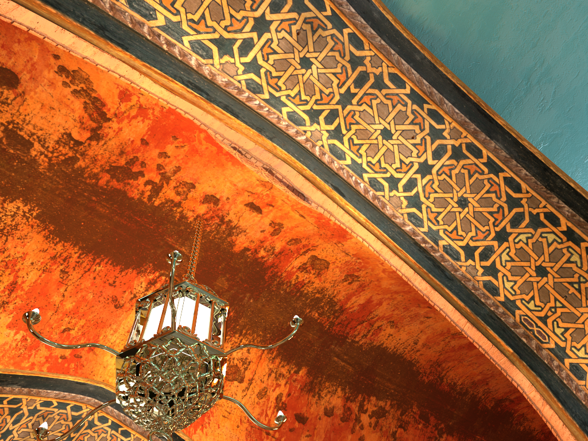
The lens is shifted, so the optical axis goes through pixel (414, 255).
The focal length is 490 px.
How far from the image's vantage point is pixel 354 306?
4.89 m

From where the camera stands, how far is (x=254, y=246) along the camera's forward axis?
429cm

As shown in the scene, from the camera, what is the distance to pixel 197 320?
2.39 metres

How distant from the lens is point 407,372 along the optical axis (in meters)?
5.46

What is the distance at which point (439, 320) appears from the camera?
5.07m

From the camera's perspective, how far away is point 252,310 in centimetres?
447

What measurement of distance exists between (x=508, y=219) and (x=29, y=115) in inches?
133

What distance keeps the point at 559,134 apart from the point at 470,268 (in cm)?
137

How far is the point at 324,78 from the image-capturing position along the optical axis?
3046mm

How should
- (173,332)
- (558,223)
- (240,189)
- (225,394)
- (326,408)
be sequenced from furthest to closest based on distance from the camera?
(326,408)
(225,394)
(240,189)
(558,223)
(173,332)

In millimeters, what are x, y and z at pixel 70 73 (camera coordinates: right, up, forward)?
(-2259, 1191, 3205)

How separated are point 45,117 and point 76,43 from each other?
1.64 metres

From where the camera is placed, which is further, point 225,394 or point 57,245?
point 225,394

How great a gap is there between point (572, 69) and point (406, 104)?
4.41 feet

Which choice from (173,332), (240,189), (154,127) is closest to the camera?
(173,332)

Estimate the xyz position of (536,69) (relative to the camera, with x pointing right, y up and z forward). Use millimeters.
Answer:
(873, 1345, 3530)

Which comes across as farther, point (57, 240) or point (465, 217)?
point (57, 240)

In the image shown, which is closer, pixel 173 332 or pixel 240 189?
pixel 173 332

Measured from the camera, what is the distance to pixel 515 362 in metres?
3.20

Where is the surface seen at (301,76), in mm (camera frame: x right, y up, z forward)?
(-690, 1088, 2964)

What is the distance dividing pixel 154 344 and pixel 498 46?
110 inches

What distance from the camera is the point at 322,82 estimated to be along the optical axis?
305 cm

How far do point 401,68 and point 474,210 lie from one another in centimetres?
104
